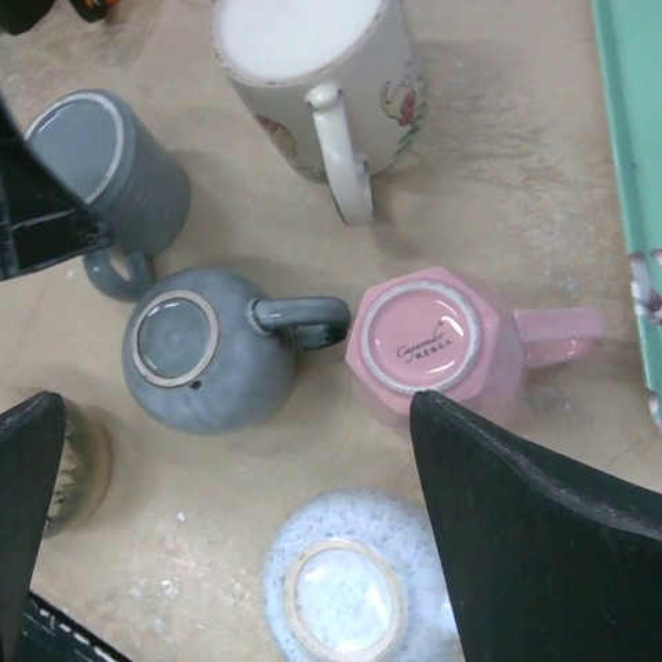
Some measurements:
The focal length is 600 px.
From the camera's view, the pink mug located at (x=440, y=338) is not on which side of the grey mug located at (x=91, y=141): left or right? Answer: left
If the pink mug located at (x=440, y=338) and the grey mug located at (x=91, y=141) were both pushed leftward across the camera's view, which of the grey mug located at (x=91, y=141) or the pink mug located at (x=440, y=338) would be in the lead? Answer: the grey mug
